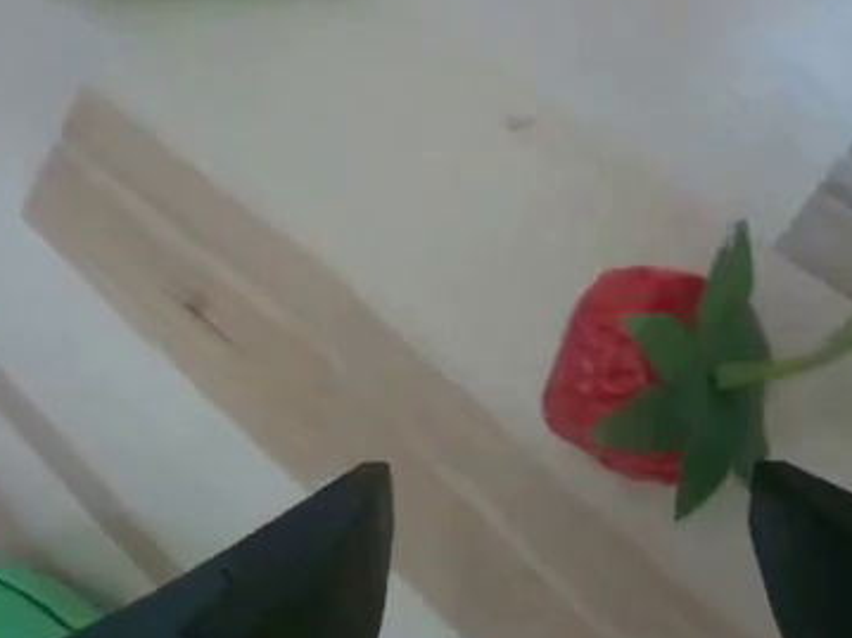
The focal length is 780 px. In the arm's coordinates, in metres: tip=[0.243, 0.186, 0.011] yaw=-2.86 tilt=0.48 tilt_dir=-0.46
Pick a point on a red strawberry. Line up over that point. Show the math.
Red strawberry: at (601, 371)
Spot straight below the gripper: (590, 478)
Error right in the picture ≈ 0.003 m
Error up in the picture ≈ 0.017 m
Picture right, in the arm's axes = (cos(yaw), sin(yaw)) = (cos(-2.86), sin(-2.86)) = (-0.961, -0.278)
Picture up, in the arm's axes = (-sin(yaw), cos(yaw)) = (0.278, -0.961)
Move = error right · picture right + error up · picture up = 0.003 · (-0.961, -0.278) + 0.017 · (0.278, -0.961) = (0.002, -0.017) m
New position = tip + move = (0.243, 0.186) + (0.002, -0.017) = (0.245, 0.169) m
Distance to move = √(0.002² + (-0.017)²) = 0.017 m
Lined up before the move (within 0.02 m)? 0.017 < 0.02, so yes
